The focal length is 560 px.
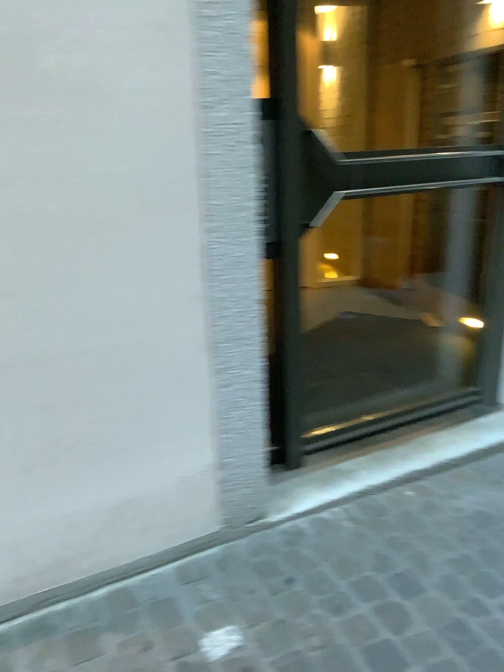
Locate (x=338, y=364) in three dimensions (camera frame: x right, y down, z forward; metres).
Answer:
(0.49, 0.20, 3.13)

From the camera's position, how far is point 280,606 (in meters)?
1.53

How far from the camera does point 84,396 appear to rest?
1.43m

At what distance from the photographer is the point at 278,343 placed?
1.96 meters

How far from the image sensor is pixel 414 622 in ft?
4.90

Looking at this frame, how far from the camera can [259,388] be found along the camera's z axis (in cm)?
167

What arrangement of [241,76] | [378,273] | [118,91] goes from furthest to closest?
[378,273], [241,76], [118,91]

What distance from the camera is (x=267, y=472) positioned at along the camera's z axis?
6.60ft

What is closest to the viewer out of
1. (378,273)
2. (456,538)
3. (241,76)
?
(241,76)

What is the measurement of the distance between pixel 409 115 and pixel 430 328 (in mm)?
1605

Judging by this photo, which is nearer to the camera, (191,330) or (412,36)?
(191,330)

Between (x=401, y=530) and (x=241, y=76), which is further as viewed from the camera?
(x=401, y=530)

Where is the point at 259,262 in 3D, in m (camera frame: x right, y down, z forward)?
(0.03, -0.19, 1.57)

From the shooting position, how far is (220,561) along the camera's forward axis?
169 cm

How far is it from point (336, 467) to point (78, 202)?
1.34 meters

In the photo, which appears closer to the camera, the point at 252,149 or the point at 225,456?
the point at 252,149

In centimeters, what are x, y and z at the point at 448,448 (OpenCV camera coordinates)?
(79, 48, 223)

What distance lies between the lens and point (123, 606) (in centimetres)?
154

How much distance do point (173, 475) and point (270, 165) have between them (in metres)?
0.92

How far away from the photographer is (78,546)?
1.54m

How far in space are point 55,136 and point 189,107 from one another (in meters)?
0.32

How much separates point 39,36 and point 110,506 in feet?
3.83

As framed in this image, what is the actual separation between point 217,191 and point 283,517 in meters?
1.08
